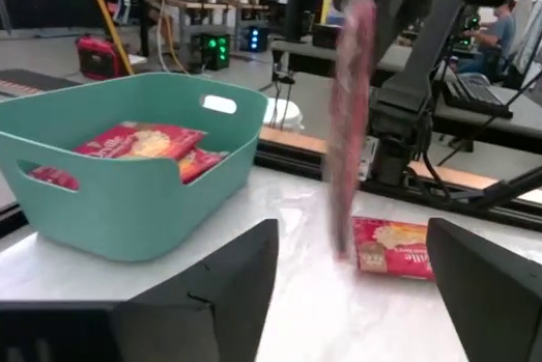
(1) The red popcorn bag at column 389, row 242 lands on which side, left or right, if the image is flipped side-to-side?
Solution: Left.
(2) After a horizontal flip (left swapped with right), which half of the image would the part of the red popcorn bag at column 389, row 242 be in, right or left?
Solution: Left.
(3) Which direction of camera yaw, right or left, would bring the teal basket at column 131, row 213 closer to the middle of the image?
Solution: Left.
